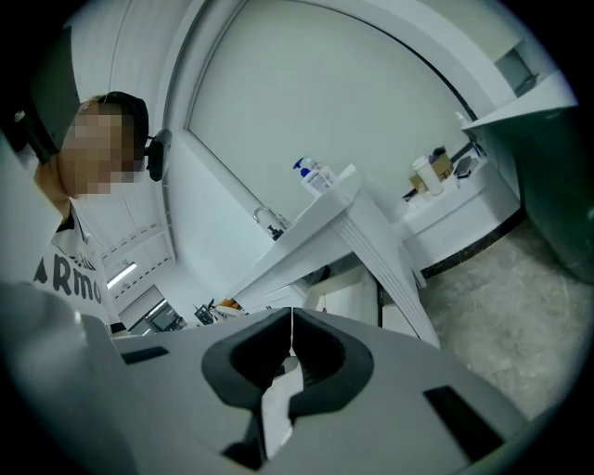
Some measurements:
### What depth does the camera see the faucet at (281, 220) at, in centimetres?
86.6 centimetres

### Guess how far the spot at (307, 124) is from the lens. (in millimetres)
735 millimetres

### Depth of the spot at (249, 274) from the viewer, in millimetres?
510 millimetres

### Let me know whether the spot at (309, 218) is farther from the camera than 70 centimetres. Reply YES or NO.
NO

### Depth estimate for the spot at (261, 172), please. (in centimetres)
104.9 centimetres

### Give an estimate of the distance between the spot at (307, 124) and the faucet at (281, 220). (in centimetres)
62.9 centimetres

